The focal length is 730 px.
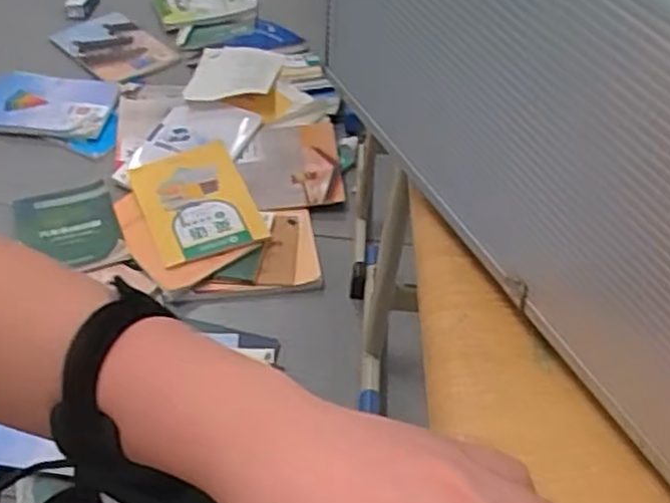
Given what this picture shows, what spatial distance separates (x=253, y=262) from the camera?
4.192 ft

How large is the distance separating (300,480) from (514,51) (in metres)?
0.517

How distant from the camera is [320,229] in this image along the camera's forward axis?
54.92 inches

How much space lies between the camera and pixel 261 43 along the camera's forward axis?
165.4 cm

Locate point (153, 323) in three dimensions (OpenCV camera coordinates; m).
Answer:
(-0.080, 0.032, 0.321)

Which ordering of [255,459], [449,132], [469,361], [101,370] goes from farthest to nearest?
[449,132] → [469,361] → [101,370] → [255,459]

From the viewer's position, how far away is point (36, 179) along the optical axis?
55.56 inches

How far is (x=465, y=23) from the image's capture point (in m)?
0.647

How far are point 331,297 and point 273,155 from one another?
0.345m

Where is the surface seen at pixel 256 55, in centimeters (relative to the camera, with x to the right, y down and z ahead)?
(-17.2, -42.6, 158.6)

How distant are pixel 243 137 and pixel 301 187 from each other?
0.158 meters

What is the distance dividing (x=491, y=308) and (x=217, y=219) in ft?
3.116

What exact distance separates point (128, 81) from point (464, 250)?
4.185 feet

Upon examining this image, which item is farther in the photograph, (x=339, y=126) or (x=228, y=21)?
(x=228, y=21)

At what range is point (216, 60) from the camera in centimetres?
158.5

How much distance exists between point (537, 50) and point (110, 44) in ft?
4.066

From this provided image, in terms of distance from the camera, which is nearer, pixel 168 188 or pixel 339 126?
pixel 168 188

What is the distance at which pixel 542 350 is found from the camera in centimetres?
38.5

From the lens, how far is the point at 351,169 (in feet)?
4.882

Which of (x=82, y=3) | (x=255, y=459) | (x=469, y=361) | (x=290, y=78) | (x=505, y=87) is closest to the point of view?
(x=255, y=459)

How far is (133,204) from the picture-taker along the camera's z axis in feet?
4.429

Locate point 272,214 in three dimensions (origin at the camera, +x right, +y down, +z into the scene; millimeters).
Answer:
(-119, -70, 1378)
